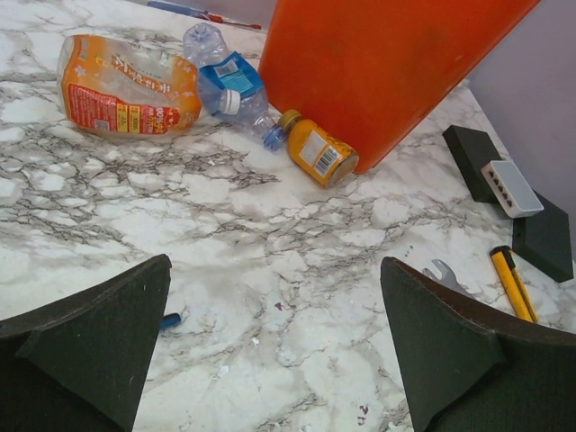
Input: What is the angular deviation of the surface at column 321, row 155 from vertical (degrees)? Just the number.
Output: 22
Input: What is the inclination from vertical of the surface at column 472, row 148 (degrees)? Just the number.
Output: 89
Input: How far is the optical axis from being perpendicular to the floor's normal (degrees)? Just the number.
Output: 52
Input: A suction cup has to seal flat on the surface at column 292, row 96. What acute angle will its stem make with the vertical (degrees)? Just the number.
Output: 89
